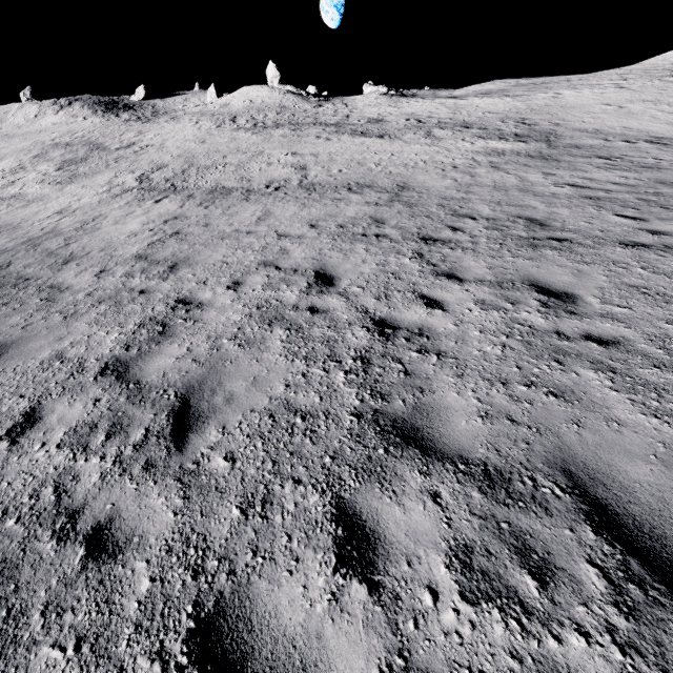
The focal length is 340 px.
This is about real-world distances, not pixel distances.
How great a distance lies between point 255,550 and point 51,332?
5.93 m

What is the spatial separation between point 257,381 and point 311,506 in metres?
1.91

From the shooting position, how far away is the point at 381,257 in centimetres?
768

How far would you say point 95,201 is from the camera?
57.2 ft

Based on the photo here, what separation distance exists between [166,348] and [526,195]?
37.7 feet

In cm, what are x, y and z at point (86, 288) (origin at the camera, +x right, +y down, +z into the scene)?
(-581, -111, 782)

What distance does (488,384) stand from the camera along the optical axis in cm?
388

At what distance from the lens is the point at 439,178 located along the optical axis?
13992 millimetres

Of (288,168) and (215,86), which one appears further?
(215,86)

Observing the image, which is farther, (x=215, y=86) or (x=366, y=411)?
(x=215, y=86)

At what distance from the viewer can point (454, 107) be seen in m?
30.2

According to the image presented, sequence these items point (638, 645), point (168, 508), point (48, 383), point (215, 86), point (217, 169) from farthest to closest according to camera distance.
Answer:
point (215, 86) > point (217, 169) > point (48, 383) > point (168, 508) > point (638, 645)

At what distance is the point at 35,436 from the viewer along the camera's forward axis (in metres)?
3.78

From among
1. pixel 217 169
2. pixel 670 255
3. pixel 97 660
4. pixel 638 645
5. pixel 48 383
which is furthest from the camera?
pixel 217 169

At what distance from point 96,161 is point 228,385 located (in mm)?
33422

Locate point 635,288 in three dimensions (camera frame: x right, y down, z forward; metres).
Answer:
(4.83, -0.77, 5.43)

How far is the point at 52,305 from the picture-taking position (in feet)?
23.4

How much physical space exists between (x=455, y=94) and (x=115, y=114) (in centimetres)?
5134

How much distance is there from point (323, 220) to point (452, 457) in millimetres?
9137

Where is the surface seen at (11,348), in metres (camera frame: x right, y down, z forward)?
(-5.45, 0.20, 5.64)

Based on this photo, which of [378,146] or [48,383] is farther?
[378,146]

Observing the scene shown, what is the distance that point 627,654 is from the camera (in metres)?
1.87

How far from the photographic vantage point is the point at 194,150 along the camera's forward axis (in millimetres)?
26062
